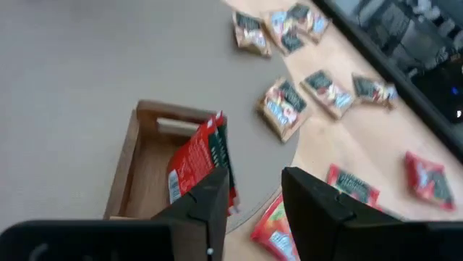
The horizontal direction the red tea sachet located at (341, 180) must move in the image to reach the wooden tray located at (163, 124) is left.
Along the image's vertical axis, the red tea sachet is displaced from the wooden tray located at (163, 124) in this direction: down.
